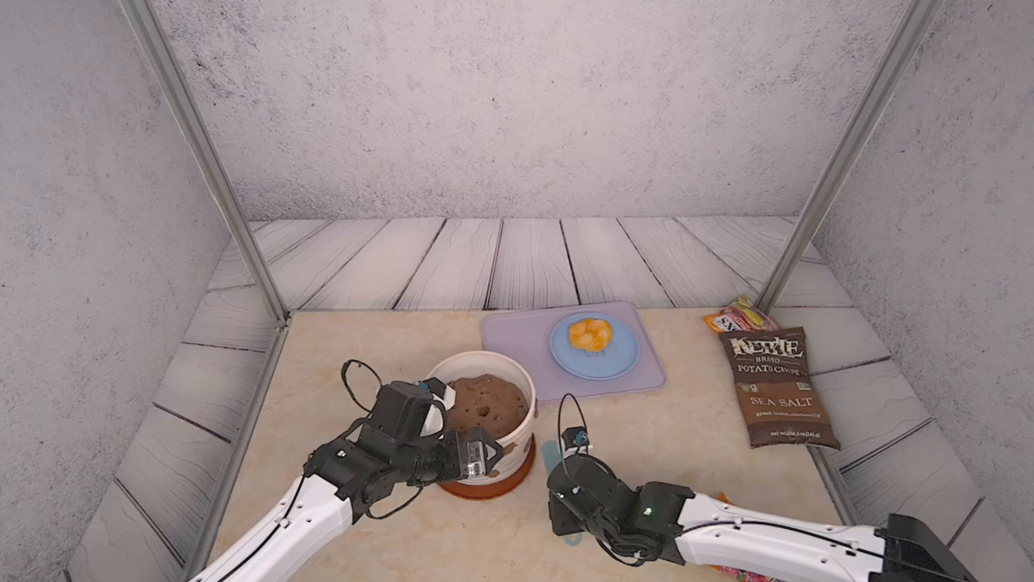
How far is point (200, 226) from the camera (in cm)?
96.4
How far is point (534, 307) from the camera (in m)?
1.26
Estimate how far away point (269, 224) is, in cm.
108.9
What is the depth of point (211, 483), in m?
0.98
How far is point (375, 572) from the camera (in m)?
0.85
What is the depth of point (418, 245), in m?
1.12
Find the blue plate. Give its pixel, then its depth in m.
(588, 345), 1.132 m
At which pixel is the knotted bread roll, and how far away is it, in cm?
(589, 334), 113.8 cm
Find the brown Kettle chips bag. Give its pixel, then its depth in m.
(779, 406), 1.028 m
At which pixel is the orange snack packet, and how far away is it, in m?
(741, 316), 1.173 m
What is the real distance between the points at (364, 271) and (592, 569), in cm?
79.4
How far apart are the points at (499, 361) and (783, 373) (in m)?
0.62
